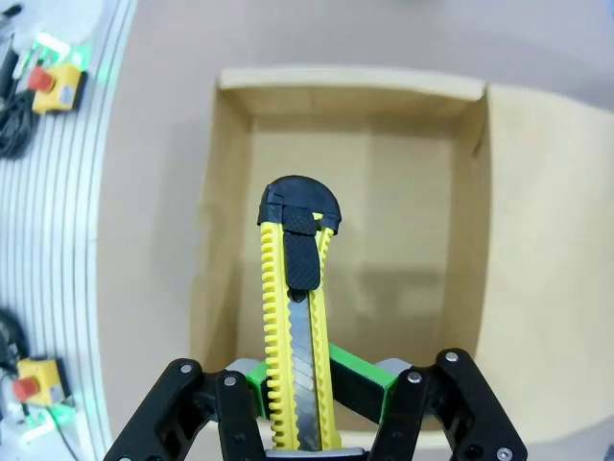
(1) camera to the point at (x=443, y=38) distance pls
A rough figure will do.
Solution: 27 cm
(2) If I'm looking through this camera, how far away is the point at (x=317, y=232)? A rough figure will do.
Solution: 14 cm
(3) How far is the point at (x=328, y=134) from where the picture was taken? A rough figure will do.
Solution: 29 cm
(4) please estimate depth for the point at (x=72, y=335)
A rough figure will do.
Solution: 47 cm
